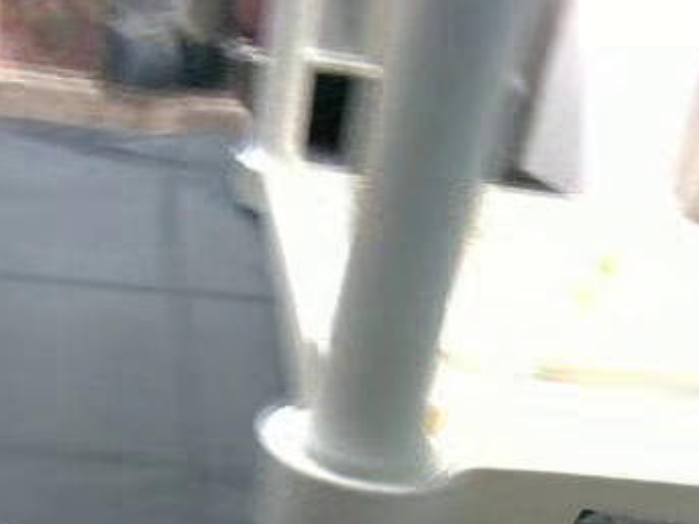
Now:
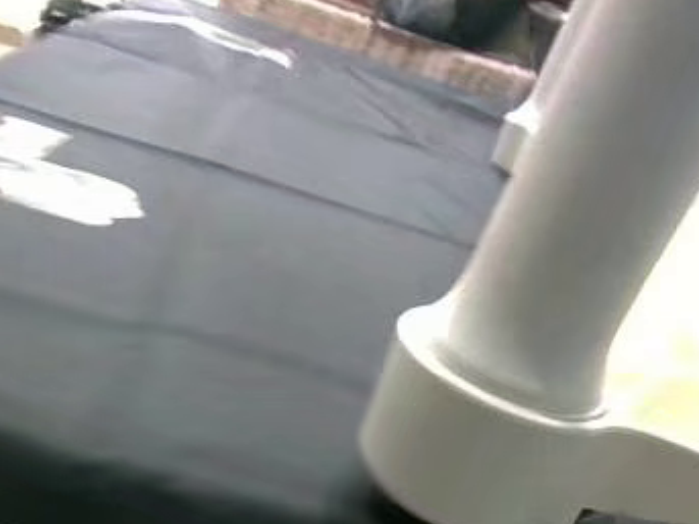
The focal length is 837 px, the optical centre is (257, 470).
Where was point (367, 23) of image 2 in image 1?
[104, 86]
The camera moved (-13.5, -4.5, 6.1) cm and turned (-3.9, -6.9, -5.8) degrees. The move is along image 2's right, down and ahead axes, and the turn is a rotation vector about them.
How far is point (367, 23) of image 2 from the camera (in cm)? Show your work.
Match in image 1: (104, 86)
Lens distortion: small
Corrected for the turn = (104, 86) rotated by (3.9, 6.9, 5.8) degrees = (246, 11)
Disparity in x = 246 - 367 = -121 px
Pixels from centre = 246 - 257 = -11 px
Depth = (focal length · move right - pixels from centre · move ahead) / disparity = (837 · (-13.5) - (-11) · 6.1) / (-121) = (-11299.5 - (-67.1)) / (-121) = -11232.4 / (-121) = 92.8 cm
